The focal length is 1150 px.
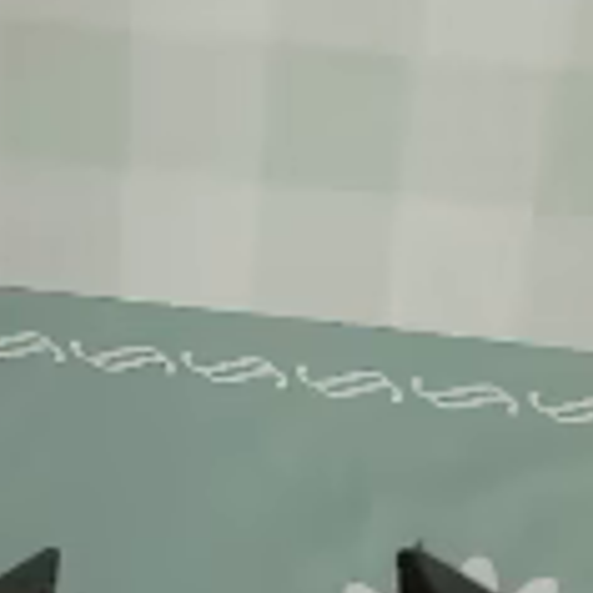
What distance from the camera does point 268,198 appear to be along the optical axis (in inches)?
13.56

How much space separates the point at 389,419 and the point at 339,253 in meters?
0.056

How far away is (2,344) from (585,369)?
18.1 centimetres

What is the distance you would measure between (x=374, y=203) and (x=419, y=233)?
0.016 meters

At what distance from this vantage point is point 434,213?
343 mm

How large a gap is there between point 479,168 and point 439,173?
0.011 metres

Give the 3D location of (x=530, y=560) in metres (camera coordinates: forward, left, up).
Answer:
(0.372, -0.075, -0.085)

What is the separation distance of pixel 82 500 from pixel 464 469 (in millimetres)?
125

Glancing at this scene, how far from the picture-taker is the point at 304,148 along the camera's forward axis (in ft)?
1.113

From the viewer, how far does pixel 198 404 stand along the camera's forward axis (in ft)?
1.197

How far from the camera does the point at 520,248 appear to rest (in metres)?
0.344

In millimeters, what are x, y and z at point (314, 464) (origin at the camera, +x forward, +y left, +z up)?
(368, -6, -54)

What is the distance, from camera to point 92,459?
373mm

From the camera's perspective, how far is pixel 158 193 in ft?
1.134

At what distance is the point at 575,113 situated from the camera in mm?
332

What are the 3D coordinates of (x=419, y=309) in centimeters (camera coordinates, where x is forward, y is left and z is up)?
(35.1, -3.7, -0.4)

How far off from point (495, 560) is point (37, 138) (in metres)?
0.196

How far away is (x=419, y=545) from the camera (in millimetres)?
374
